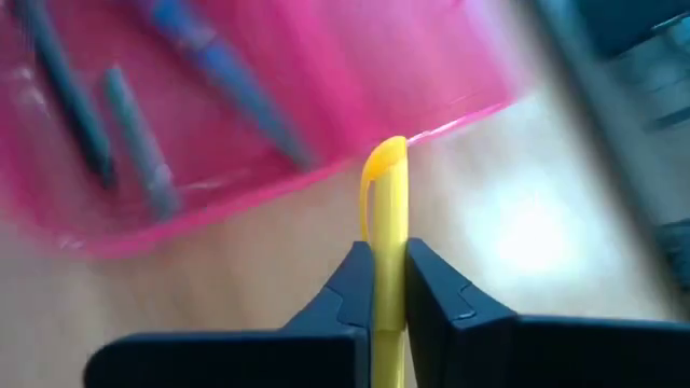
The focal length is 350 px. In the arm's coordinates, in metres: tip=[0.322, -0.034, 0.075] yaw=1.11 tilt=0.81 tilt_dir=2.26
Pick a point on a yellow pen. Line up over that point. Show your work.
Yellow pen: at (384, 171)
Going straight down, the gripper lands at: (304, 286)
Gap right in the picture ≈ -0.008 m, after correcting for the viewing angle (in raw pixels, the point is right of the landing spot)
Gap up in the picture ≈ 0.021 m
Picture right, in the arm's axes = (cos(yaw), sin(yaw)) = (cos(1.11), sin(1.11)) = (0.445, 0.896)
Picture up, in the arm's axes = (-sin(yaw), cos(yaw)) = (-0.896, 0.445)
Move = gap right × picture right + gap up × picture up = -0.008 × (0.445, 0.896) + 0.021 × (-0.896, 0.445) = (-0.022, 0.002) m
Target = tip + move = (0.322, -0.034) + (-0.022, 0.002) = (0.300, -0.032) m
Distance to move = √((-0.022)² + 0.002²) = 0.022 m
Lined up before moving (within 0.02 m)? 0.022 ≥ 0.02, so no
